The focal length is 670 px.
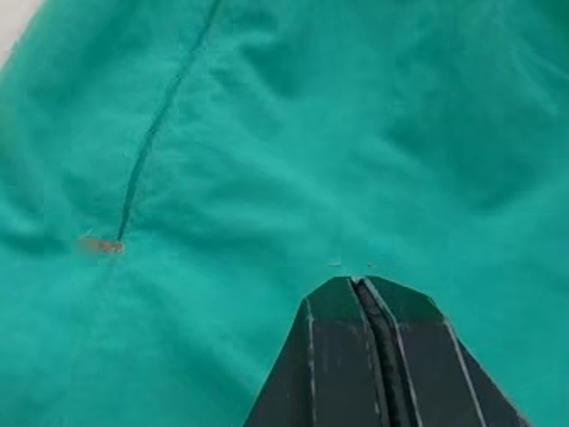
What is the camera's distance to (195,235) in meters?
0.12

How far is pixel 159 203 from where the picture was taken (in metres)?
0.13

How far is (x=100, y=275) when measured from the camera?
0.381ft

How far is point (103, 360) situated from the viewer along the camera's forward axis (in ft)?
0.35

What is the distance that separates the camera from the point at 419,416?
6.3cm

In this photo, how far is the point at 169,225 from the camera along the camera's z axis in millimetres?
125

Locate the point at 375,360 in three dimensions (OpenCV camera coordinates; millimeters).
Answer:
(10, 15, 69)

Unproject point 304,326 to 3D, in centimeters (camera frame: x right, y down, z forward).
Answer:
(0.2, 1.3, 7.4)

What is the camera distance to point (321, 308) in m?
0.08

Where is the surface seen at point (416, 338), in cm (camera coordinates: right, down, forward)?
(1.4, 1.4, 7.1)

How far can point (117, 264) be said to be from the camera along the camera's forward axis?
118 mm

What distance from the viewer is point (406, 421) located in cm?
6.3
